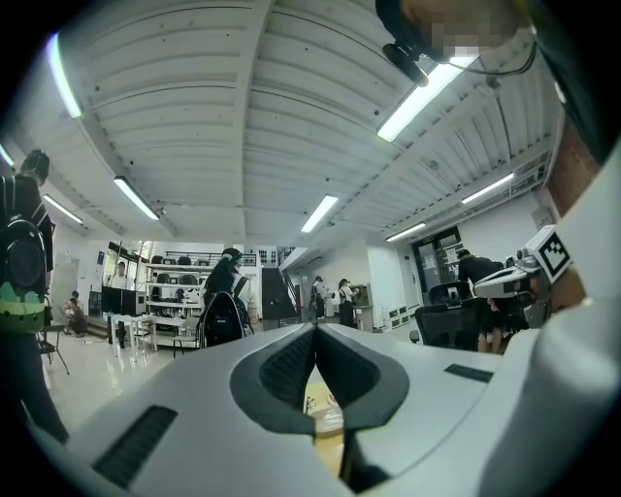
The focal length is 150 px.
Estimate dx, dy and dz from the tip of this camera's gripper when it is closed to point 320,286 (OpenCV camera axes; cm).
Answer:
(23.4, 121.7, 480.7)

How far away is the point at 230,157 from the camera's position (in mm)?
1571

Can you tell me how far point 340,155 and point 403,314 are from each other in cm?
416.8

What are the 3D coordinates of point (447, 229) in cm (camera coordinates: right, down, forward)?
(444.9, -67.1, 384.9)

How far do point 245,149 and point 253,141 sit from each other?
0.177m

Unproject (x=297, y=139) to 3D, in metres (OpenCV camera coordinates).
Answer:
(-0.189, -1.291, 1.471)

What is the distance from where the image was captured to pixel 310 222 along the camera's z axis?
265.0 cm

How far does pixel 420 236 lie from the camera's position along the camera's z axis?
4.338 m

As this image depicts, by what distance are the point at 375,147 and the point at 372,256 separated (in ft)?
9.930

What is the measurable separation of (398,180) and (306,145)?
1675mm

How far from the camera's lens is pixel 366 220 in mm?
3651

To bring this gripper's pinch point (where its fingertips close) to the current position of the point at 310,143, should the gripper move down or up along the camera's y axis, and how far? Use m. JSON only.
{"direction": "up", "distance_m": 1.335}

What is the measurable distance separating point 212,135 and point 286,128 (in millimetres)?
853

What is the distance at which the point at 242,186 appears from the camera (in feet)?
6.099

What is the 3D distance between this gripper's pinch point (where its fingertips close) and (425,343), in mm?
1278

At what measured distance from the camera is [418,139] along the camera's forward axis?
4.535 feet

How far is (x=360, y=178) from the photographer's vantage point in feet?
7.089

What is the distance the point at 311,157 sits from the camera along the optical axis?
1.753m

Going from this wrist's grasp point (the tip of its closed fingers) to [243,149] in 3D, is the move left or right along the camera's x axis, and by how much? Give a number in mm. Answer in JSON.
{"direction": "left", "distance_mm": 820}

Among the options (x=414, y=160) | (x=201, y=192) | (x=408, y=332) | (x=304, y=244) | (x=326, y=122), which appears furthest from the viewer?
(x=304, y=244)

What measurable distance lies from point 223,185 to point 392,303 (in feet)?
16.095

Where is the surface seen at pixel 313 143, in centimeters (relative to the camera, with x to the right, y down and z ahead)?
(0.3, -128.8, 154.4)

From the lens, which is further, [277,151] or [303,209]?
[303,209]

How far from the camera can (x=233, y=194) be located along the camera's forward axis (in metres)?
2.286

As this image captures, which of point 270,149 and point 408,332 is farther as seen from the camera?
point 408,332

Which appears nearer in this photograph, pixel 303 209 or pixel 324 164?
pixel 324 164

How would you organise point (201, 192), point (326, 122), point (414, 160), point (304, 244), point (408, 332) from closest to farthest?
point (326, 122)
point (414, 160)
point (201, 192)
point (408, 332)
point (304, 244)
